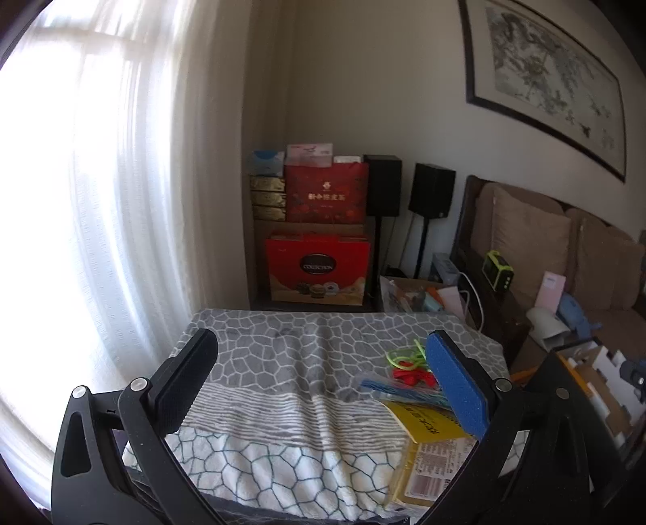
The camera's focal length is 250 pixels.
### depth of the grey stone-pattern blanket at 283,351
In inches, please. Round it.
About 16 in.

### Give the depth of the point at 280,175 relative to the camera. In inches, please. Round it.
Roughly 32 in.

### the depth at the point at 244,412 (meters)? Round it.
Roughly 0.30 m.

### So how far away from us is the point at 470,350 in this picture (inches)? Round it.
It's about 16 in away.

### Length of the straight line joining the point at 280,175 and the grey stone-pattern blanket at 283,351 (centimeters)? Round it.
My estimate is 60 cm.

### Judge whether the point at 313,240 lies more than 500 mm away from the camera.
yes

